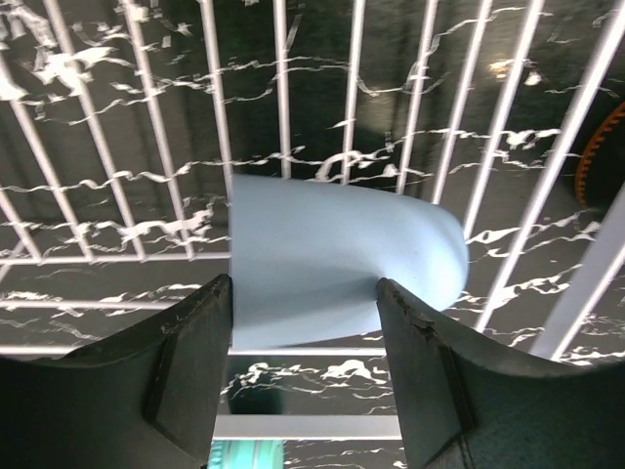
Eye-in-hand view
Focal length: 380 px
the light blue cup near (313, 244) breadth: 6.4cm
